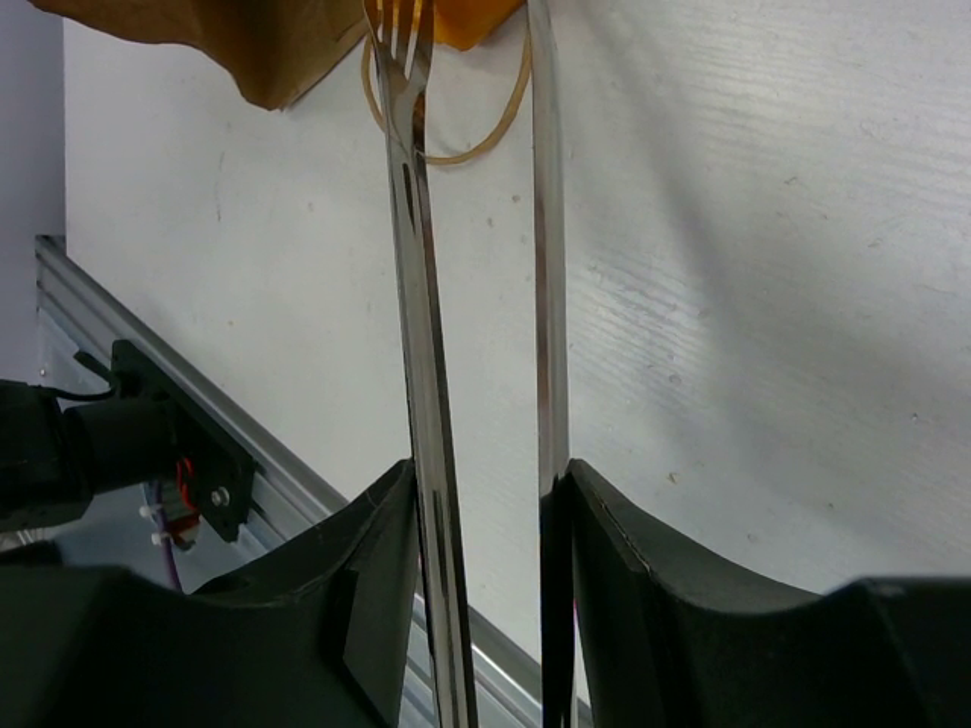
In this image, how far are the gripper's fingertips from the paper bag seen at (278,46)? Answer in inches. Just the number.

10.4

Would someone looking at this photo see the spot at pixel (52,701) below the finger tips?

yes

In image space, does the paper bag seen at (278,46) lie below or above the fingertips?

above

